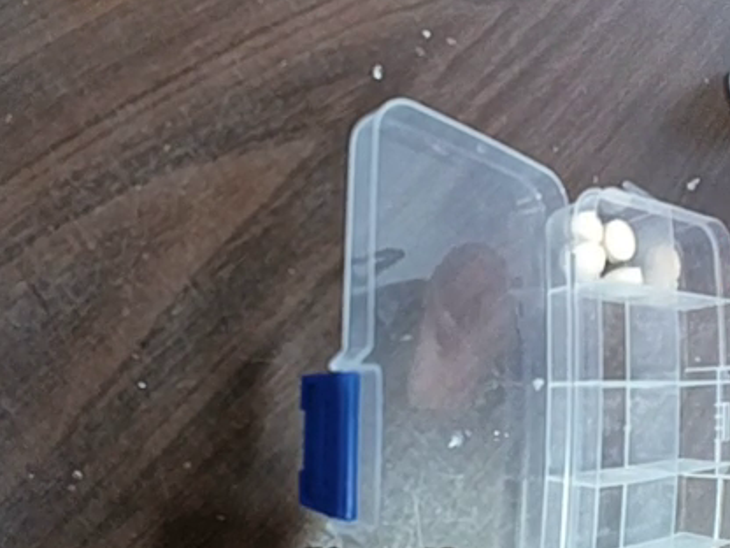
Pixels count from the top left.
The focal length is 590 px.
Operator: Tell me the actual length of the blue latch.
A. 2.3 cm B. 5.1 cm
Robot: A. 2.3 cm
